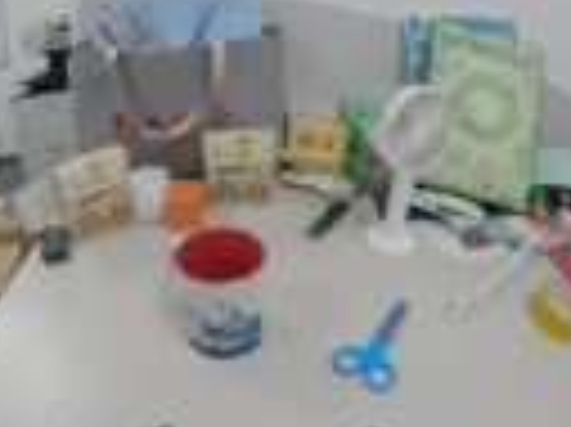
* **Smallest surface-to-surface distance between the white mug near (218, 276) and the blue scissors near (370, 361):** 7 cm
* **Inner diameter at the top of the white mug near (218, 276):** 8 cm
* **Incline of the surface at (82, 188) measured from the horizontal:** 90°
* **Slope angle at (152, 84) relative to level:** 81°
